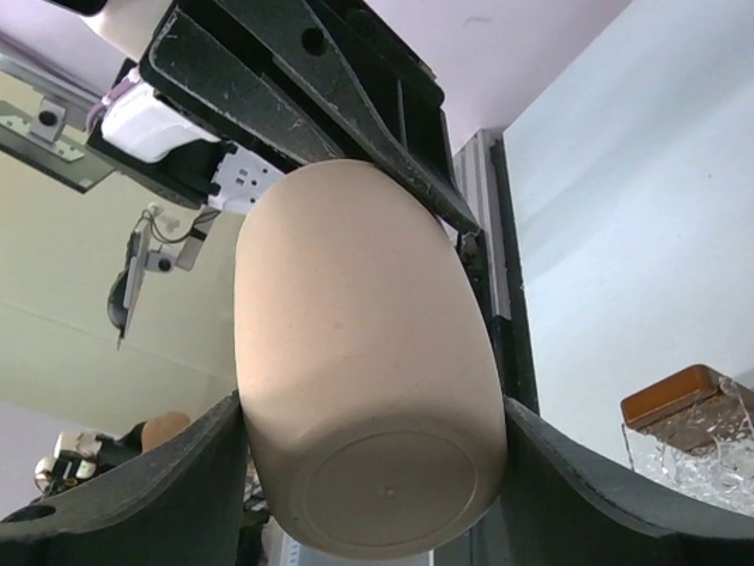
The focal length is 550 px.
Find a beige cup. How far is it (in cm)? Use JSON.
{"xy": [369, 380], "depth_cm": 10.9}
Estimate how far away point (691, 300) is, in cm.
43.7
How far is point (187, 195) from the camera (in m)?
0.562
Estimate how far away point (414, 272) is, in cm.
13.2
